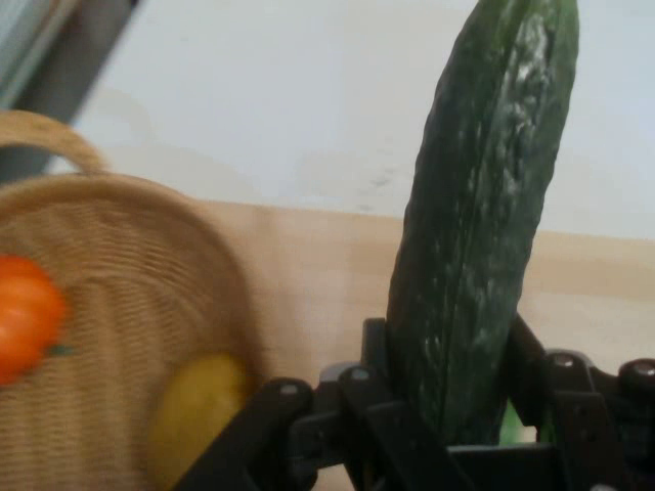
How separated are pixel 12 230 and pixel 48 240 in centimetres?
2.3

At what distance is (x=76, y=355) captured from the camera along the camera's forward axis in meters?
0.41

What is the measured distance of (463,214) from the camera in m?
0.14

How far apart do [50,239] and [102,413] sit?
12.3cm

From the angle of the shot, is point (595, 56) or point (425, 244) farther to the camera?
point (595, 56)

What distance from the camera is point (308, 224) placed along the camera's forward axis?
456 millimetres

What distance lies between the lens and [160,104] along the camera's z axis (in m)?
0.51

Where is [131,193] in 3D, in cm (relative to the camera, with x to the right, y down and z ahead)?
(-12.5, -3.3, 39.6)

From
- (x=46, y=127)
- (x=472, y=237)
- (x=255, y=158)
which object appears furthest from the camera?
(x=255, y=158)

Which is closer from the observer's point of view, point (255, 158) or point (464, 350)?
point (464, 350)

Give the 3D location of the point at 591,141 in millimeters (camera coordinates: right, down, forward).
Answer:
(201, -79, 477)

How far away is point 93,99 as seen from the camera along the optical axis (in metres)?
0.52

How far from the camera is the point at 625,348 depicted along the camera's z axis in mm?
408

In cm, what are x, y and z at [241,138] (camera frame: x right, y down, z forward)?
(-7.0, -8.5, 49.7)

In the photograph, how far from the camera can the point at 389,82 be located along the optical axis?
1.680 feet

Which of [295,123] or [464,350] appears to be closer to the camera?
[464,350]

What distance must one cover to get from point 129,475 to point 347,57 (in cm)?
35.9

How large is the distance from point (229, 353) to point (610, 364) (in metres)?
0.24

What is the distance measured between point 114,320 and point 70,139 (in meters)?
0.12

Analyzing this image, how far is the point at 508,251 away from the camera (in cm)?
14.5

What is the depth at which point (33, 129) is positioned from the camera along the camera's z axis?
36.6 cm

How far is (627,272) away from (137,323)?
13.16 inches

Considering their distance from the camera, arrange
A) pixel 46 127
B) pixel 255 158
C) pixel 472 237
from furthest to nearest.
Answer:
pixel 255 158 > pixel 46 127 > pixel 472 237
